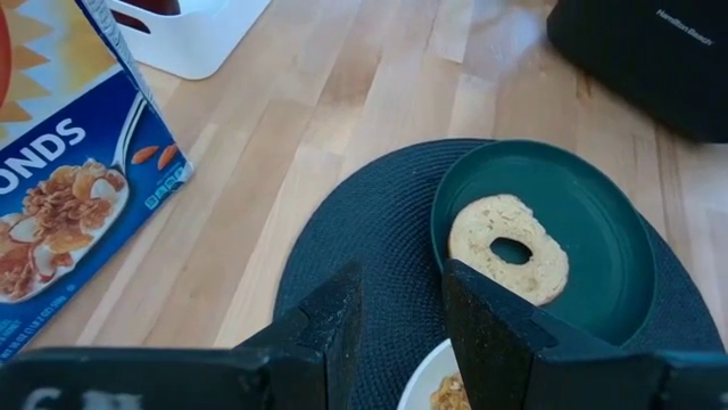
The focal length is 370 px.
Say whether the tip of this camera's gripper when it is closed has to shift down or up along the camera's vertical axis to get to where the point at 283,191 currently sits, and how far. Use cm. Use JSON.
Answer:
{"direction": "up", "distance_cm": 3.5}

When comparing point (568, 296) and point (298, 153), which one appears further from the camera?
point (298, 153)

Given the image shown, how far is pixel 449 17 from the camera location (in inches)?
18.58

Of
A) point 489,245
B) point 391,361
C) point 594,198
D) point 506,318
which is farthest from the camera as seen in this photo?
point 594,198

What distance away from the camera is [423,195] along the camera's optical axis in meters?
0.35

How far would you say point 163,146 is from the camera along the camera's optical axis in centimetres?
28.9

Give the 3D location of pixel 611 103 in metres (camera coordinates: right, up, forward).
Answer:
(0.293, 0.127, 0.437)

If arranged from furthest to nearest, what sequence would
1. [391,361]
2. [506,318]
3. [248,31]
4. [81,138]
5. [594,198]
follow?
[248,31] > [594,198] > [391,361] > [81,138] > [506,318]

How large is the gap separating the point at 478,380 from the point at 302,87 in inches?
14.59

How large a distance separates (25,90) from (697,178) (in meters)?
0.59

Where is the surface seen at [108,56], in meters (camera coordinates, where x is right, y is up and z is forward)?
(-0.158, 0.093, 0.223)

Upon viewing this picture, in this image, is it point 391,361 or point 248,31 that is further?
point 248,31

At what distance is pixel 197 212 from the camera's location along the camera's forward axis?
32.3 centimetres

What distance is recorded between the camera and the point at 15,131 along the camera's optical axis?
201mm

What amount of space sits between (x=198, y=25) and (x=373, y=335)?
312 mm

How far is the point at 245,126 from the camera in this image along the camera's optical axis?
1.203 ft

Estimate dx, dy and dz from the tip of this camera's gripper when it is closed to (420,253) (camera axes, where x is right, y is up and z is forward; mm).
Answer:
(36, -20, 215)

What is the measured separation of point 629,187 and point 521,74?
0.18 meters

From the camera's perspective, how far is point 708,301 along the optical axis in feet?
1.11

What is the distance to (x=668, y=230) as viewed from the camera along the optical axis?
36.9cm

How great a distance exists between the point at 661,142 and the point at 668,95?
5.3cm

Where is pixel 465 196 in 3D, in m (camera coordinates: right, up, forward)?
(0.091, 0.011, 0.341)

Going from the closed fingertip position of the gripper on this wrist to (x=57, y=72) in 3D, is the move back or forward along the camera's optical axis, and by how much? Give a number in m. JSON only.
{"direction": "forward", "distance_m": 0.095}

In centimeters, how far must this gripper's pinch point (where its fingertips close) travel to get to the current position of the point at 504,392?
4.7

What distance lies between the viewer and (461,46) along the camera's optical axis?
0.45 metres

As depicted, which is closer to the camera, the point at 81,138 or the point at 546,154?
the point at 81,138

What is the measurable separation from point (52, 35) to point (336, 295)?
227 millimetres
